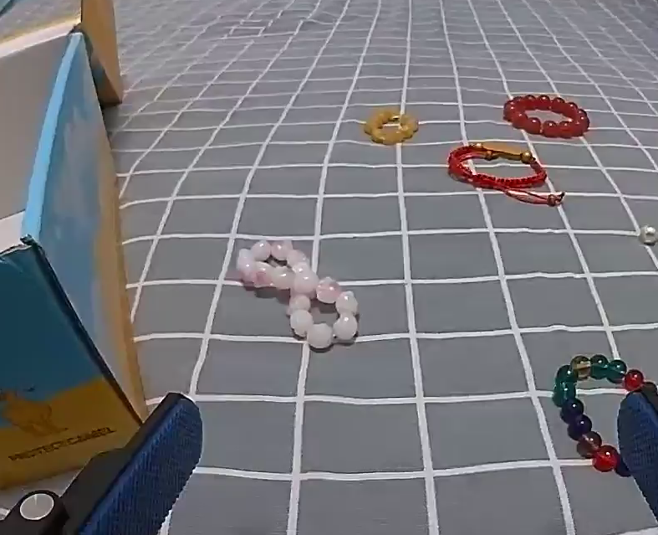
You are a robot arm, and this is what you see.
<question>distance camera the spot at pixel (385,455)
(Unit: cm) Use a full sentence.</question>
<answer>Along the camera's viewing axis, the spot at pixel (385,455) is 18.6 cm out.</answer>
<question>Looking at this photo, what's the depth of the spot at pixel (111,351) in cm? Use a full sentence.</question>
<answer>The distance from the camera to the spot at pixel (111,351) is 18.7 cm.</answer>
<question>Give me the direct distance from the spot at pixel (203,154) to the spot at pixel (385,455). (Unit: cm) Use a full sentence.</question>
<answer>A string stretched from the spot at pixel (203,154) to the spot at pixel (385,455) would measure 27.1 cm.</answer>
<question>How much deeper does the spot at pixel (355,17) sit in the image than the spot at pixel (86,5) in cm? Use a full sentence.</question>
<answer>The camera's distance to the spot at pixel (355,17) is greater than its distance to the spot at pixel (86,5) by 37.6 cm.</answer>
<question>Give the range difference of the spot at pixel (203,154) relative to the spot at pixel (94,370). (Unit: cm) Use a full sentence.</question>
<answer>The range offset of the spot at pixel (203,154) beyond the spot at pixel (94,370) is 20.8 cm.</answer>
